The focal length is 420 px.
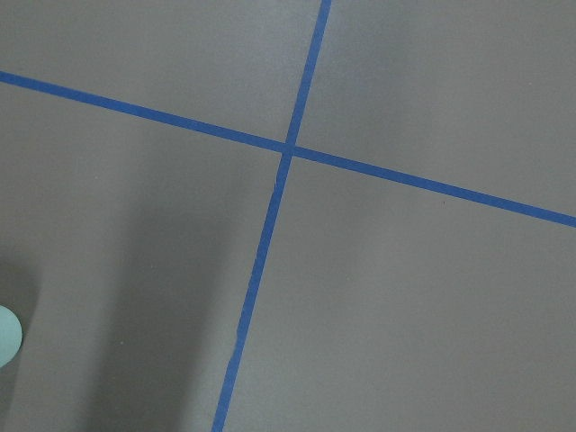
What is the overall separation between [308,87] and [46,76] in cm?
25.4

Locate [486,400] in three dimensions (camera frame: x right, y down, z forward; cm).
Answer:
(19.0, 17.9, 39.7)

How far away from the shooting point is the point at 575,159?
42.3 cm

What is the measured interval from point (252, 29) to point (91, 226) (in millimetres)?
248

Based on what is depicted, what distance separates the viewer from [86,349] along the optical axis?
14.93 inches

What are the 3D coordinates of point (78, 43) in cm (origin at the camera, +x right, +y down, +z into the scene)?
(-20.5, -16.7, 40.5)

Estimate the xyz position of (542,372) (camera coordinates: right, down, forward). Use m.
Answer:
(0.247, 0.154, 0.402)

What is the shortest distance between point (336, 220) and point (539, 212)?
0.21 metres

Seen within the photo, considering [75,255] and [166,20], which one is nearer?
[75,255]

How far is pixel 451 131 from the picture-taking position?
16.47 inches

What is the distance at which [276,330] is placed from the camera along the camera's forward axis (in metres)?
0.39

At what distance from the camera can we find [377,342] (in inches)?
15.57

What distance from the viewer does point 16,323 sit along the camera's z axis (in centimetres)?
37.0

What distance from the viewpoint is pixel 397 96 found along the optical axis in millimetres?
418

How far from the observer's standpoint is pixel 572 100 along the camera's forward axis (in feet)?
1.41

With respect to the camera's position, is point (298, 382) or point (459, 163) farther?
point (459, 163)

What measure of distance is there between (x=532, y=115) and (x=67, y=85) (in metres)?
0.47

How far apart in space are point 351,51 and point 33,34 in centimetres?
31.3

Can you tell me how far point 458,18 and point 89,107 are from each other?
0.38 meters

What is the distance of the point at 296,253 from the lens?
1.308 feet

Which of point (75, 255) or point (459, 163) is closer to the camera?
point (75, 255)
